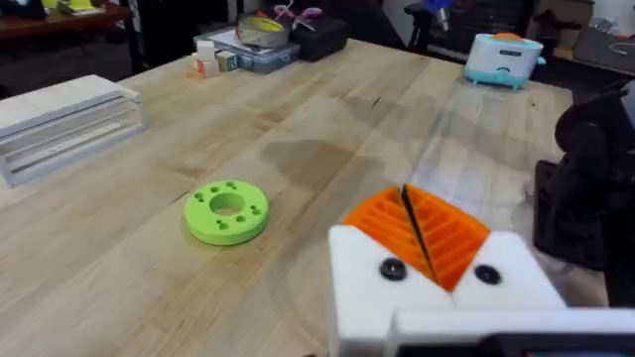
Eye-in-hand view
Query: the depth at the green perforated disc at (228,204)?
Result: 40.5 cm or so.
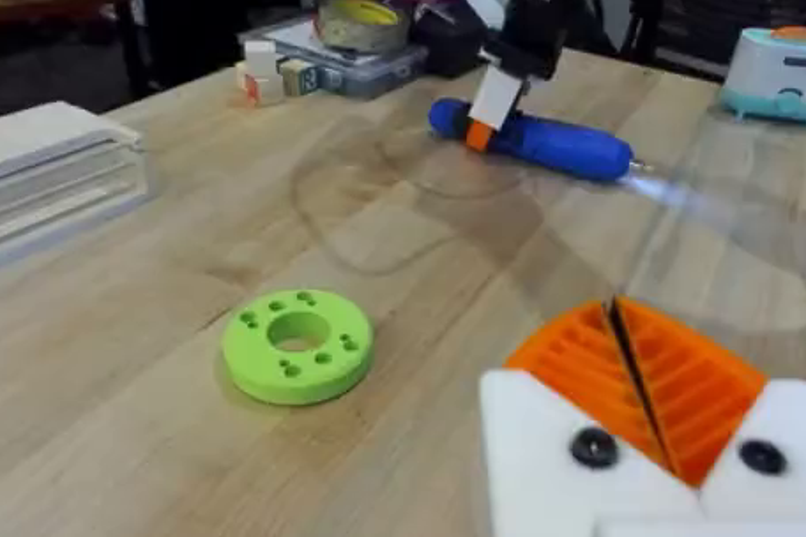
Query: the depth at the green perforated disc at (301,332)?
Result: 40.6 cm or so.
